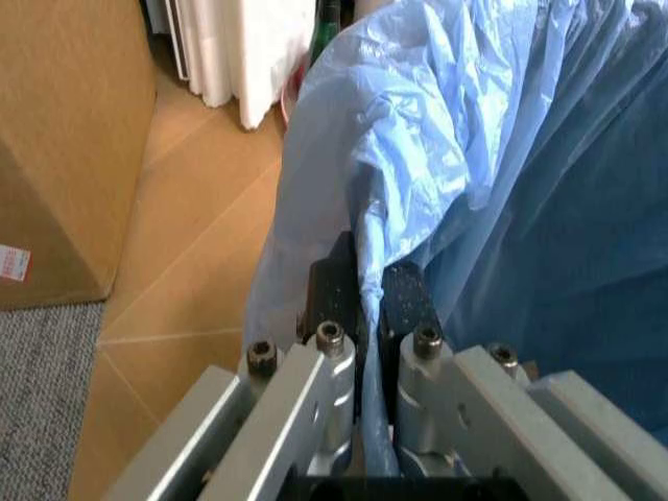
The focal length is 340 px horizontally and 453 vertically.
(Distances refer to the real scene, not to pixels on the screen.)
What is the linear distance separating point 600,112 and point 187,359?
0.421 meters

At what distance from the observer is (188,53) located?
0.559 metres

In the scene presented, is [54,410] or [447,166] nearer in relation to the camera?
[447,166]

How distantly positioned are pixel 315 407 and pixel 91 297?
442 millimetres

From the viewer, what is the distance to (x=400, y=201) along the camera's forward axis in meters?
0.111

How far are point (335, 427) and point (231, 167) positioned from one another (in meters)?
0.507

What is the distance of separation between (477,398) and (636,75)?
0.173 metres

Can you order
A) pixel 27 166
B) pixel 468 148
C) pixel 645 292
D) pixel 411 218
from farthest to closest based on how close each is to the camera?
pixel 27 166 > pixel 645 292 > pixel 468 148 > pixel 411 218

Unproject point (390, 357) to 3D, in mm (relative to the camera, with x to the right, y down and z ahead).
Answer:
(16, 22, 93)

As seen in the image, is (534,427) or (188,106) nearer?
(534,427)

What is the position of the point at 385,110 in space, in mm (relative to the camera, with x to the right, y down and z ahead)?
(18, -35, 110)

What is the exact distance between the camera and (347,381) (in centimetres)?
8.8

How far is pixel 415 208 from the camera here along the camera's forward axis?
11.4 centimetres

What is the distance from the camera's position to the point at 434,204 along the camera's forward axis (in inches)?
4.60

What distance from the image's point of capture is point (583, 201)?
20.6 cm

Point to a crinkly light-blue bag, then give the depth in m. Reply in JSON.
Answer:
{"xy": [438, 137], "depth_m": 0.116}

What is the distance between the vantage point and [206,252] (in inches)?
18.82

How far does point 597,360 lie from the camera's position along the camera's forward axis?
0.755 feet
